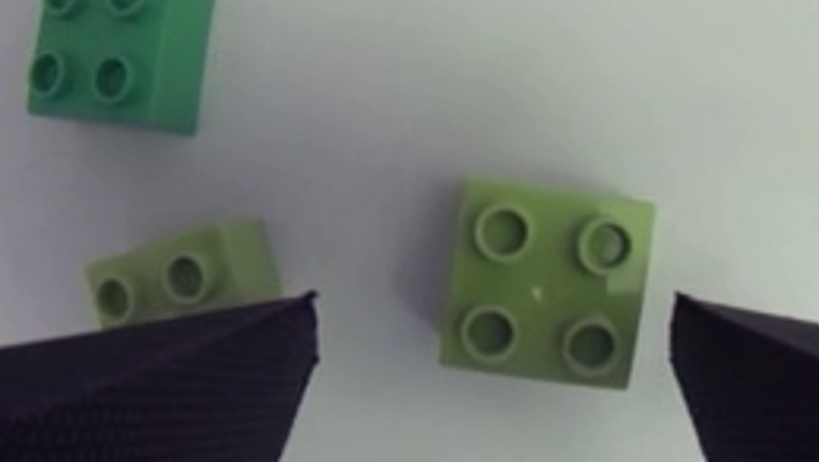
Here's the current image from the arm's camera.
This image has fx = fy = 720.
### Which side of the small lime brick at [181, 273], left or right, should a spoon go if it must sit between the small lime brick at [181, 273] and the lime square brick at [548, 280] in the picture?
right

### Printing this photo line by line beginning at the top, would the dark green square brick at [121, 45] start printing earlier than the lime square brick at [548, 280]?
yes

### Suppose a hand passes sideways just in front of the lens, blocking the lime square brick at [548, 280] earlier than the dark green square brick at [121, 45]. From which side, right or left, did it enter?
right

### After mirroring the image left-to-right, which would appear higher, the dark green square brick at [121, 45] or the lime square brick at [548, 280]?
the dark green square brick

